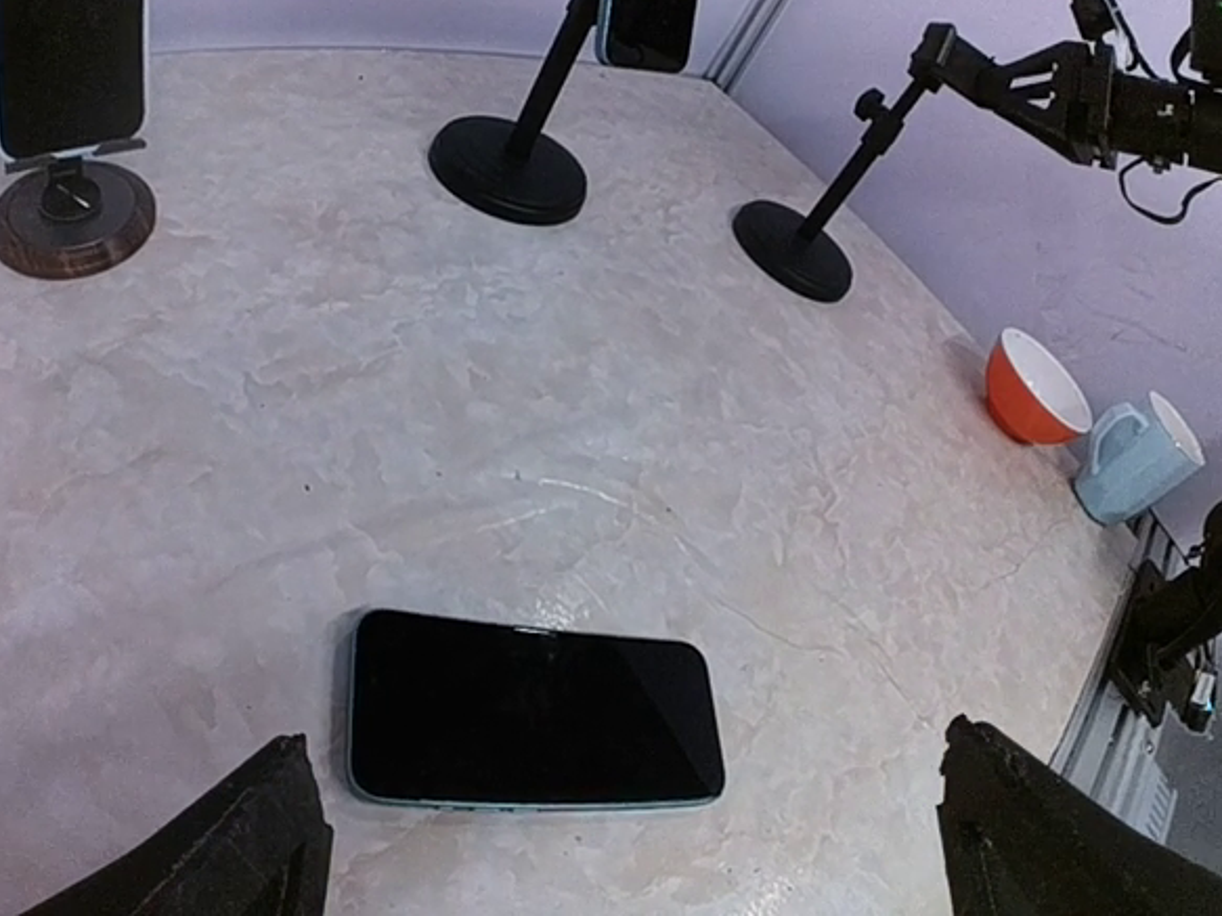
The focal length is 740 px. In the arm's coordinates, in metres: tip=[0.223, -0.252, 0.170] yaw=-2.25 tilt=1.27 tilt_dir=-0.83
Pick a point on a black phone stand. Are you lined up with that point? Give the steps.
Black phone stand: at (72, 219)
Spot straight below the gripper: (410, 892)
Error right in the image ≈ -0.229 m
Error up in the image ≈ 0.241 m
Image right, in the arm's axes = (cos(yaw), sin(yaw)) = (cos(-2.25), sin(-2.25)) = (-0.628, -0.778)
Image up, in the arm's axes = (-sin(yaw), cos(yaw)) = (0.778, -0.628)
Move = error right * image right + error up * image up = -0.229 * (-0.628, -0.778) + 0.241 * (0.778, -0.628) = (0.331, 0.027) m
Target = tip + move = (0.223, -0.252) + (0.331, 0.027) = (0.554, -0.225) m
Length of the move = sqrt(0.331^2 + 0.027^2) = 0.332 m
Lined up (within 0.02 m)? 0.332 >= 0.02, so no
